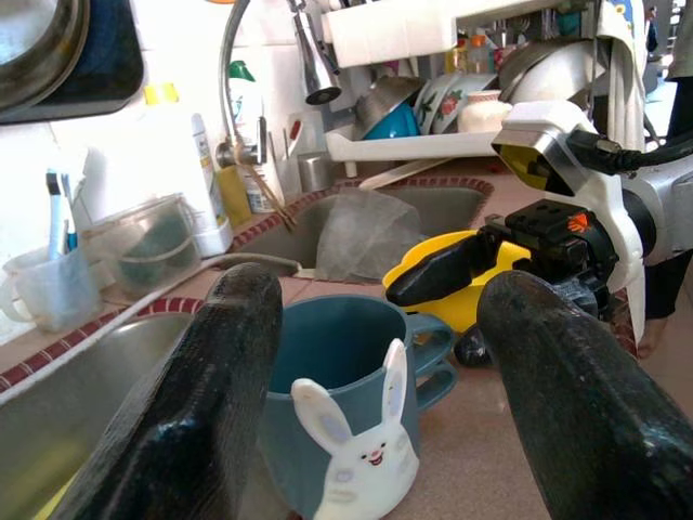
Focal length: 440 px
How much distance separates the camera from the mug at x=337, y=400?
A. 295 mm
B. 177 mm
B
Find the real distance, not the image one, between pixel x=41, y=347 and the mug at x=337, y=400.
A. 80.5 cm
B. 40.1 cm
B
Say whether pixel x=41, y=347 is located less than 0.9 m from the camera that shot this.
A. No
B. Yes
B
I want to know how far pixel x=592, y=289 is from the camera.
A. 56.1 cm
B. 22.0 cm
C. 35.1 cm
B
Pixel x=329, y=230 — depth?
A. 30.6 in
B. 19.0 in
A
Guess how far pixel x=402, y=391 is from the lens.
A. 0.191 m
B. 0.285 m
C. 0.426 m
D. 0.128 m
A
